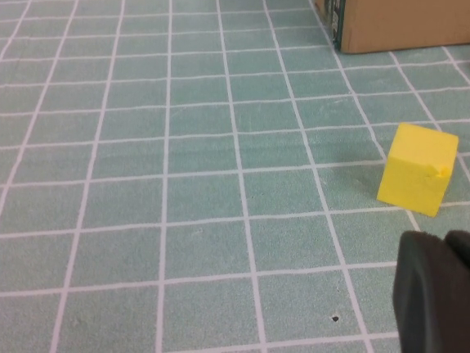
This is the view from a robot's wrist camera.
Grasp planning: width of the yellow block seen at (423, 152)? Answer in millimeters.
Approx. 34 mm
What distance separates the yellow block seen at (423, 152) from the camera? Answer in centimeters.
Approx. 28.1 cm
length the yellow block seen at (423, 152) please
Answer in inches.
Approx. 1.9 in
